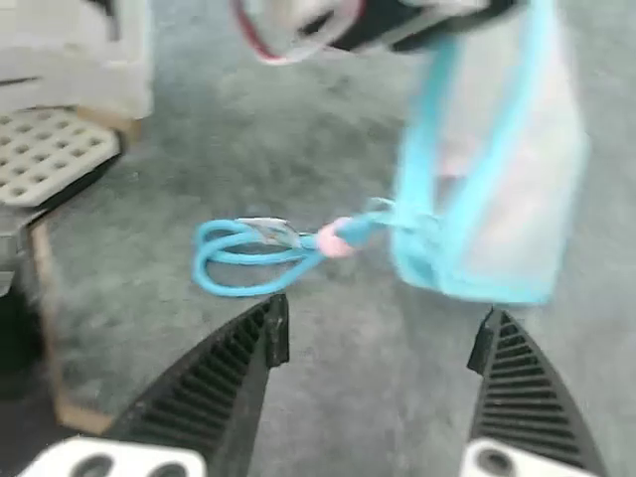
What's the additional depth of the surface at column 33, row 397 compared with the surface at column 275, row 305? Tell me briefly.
About 3.7 inches further away.
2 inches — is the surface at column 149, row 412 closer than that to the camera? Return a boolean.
False
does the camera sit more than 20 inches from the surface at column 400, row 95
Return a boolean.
False
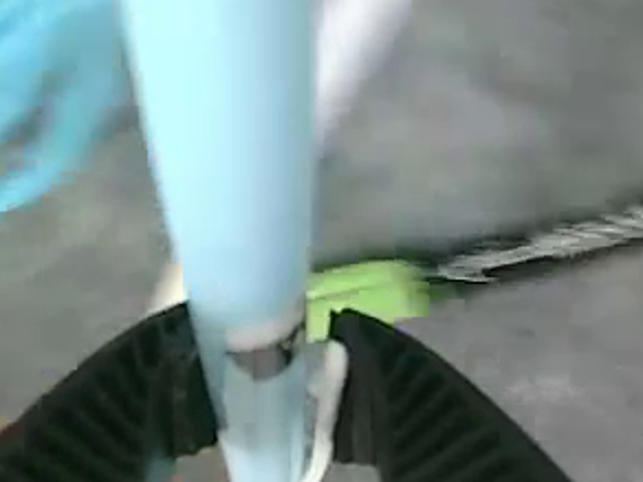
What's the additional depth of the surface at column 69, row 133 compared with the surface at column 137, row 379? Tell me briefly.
About 3.4 inches further away.
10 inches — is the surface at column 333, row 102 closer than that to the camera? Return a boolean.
True
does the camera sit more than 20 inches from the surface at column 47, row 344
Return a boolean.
False
